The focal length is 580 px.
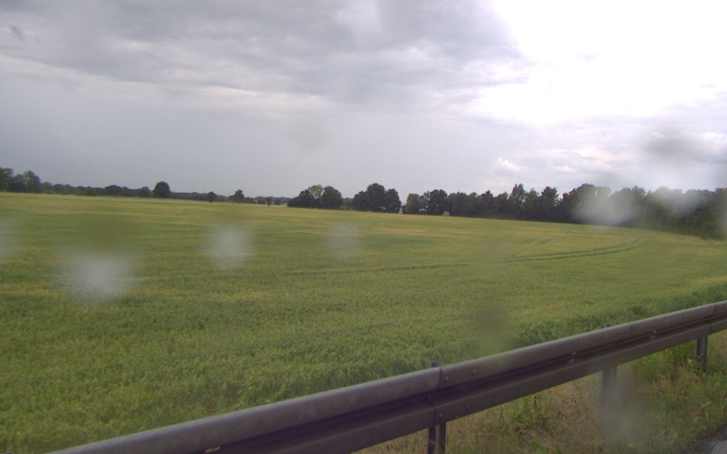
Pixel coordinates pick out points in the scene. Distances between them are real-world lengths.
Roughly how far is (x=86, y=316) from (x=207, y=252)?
18.5 metres

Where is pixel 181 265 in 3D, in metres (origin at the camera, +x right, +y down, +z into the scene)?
(-7.29, 1.51, 23.24)

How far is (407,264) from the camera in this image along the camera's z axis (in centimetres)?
2888

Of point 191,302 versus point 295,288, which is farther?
point 295,288

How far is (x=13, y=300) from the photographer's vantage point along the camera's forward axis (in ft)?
46.6

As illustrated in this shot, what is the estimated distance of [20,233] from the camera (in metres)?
36.9

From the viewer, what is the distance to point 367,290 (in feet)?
62.4

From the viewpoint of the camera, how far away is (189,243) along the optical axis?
3573 centimetres

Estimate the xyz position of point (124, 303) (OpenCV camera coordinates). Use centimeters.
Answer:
(-579, 179, 1403)

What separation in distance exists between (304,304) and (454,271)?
12.8 metres

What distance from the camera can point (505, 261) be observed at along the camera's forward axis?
33759 mm

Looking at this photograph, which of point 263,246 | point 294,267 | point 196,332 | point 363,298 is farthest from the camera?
point 263,246

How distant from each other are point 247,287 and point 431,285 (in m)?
6.68

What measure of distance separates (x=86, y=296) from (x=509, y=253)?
31600 millimetres

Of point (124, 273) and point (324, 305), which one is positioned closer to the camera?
point (324, 305)

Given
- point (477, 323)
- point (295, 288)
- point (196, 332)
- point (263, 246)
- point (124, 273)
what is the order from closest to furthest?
point (196, 332), point (477, 323), point (295, 288), point (124, 273), point (263, 246)

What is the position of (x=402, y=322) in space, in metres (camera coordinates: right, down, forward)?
(0.89, 2.06, 12.98)

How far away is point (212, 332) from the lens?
1185 cm

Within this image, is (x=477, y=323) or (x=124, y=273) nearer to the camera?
(x=477, y=323)

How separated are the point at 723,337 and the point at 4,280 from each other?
18.3m

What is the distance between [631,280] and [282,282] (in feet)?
53.3

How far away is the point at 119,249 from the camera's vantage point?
29885 millimetres

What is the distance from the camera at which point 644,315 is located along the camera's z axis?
580 inches
